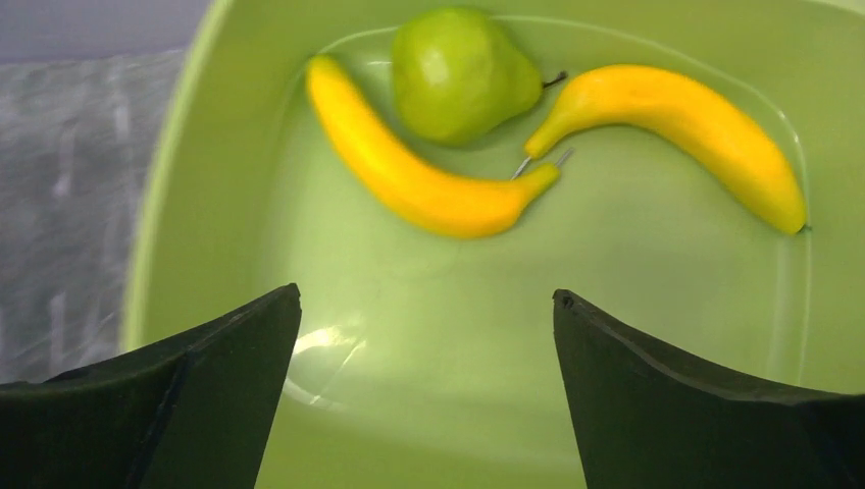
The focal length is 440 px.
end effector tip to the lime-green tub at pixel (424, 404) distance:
5.3 in
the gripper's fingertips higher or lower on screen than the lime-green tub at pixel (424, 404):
higher
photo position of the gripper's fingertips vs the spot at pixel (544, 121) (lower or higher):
lower
